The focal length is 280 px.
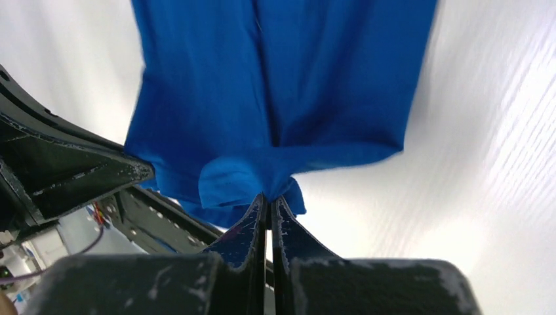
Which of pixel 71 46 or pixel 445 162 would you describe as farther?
pixel 71 46

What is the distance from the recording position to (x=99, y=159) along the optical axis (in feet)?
0.69

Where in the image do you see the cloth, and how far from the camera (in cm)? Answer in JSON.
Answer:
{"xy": [275, 85], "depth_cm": 20.1}

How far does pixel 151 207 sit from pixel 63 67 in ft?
0.73

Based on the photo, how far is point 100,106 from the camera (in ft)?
1.21

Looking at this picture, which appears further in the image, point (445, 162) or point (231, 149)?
point (231, 149)

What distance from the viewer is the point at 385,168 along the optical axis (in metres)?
0.19

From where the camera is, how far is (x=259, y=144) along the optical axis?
0.23 meters

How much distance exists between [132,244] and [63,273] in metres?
0.55

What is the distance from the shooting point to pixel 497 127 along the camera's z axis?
0.472 feet

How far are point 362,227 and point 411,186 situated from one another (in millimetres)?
54

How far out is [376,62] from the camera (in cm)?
16.0

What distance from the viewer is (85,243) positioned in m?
0.68

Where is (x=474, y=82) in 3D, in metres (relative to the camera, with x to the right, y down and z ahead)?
(0.099, -0.039, 0.141)

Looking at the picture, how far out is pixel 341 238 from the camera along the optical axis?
0.23 meters

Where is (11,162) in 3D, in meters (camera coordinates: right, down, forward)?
(-0.170, 0.002, 0.179)

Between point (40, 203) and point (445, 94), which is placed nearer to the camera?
point (445, 94)

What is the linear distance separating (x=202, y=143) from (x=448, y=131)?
187mm
